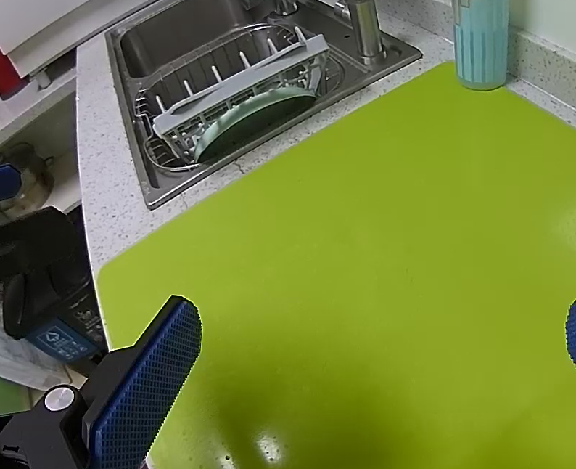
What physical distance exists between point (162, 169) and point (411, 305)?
0.360 metres

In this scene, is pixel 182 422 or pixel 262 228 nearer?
pixel 182 422

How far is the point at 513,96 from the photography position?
43.5cm

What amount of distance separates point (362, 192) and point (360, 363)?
170 mm

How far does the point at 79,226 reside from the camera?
4.326ft

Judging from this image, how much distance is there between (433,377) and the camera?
0.297m

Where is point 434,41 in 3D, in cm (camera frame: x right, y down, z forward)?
(19.5, -26.3, 54.6)

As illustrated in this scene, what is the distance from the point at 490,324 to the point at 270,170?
0.277 m

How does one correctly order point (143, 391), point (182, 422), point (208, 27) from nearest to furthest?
1. point (143, 391)
2. point (182, 422)
3. point (208, 27)

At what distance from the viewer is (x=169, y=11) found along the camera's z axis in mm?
1003

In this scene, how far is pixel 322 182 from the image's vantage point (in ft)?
1.460

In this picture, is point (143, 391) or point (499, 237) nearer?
point (143, 391)

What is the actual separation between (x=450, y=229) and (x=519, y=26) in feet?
0.855

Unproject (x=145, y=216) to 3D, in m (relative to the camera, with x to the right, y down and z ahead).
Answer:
(-0.167, -0.017, 0.502)

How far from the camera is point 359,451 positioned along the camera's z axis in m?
0.283

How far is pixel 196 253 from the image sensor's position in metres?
0.441

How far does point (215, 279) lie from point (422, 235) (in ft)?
0.629

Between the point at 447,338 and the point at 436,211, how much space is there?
12.2cm

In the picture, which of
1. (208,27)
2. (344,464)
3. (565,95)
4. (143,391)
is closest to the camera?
(143,391)

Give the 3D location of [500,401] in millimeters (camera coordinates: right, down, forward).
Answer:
(139, 120, 268)

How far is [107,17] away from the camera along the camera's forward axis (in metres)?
0.999

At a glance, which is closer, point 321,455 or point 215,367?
point 321,455

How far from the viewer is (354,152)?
45.7 centimetres
